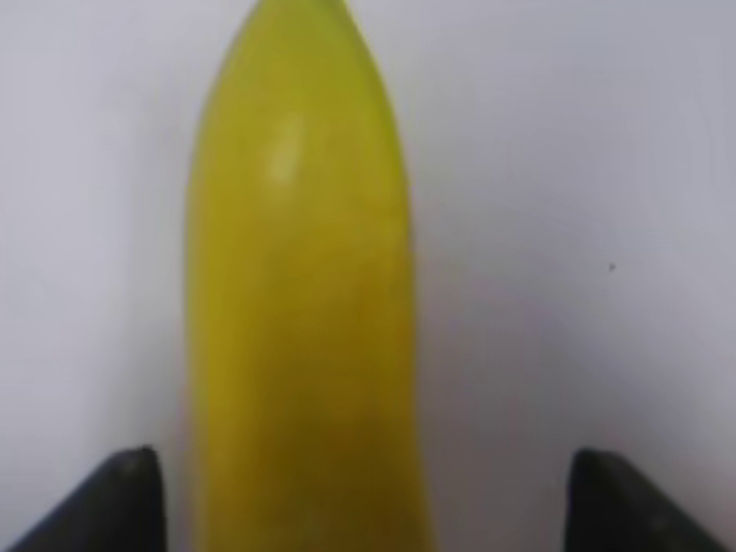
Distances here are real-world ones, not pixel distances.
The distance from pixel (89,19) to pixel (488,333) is 90mm.
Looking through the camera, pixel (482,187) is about 184mm away.
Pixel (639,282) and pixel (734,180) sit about 25mm from each other.
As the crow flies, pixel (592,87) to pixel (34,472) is 122mm.
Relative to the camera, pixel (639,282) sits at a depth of 188mm.
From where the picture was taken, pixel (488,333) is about 187mm away.
